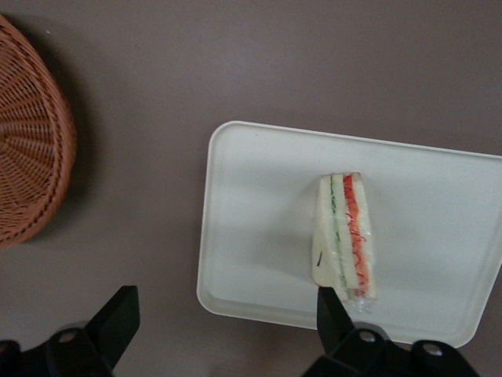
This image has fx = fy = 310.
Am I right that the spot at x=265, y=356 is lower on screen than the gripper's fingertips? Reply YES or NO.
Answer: YES
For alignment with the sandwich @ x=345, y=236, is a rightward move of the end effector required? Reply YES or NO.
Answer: YES
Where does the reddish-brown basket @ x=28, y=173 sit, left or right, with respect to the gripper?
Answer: left
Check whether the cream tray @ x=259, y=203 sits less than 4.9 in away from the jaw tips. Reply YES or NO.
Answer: NO
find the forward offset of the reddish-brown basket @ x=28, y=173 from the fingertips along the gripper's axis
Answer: 9 in
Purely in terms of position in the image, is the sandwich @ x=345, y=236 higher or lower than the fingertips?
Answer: higher
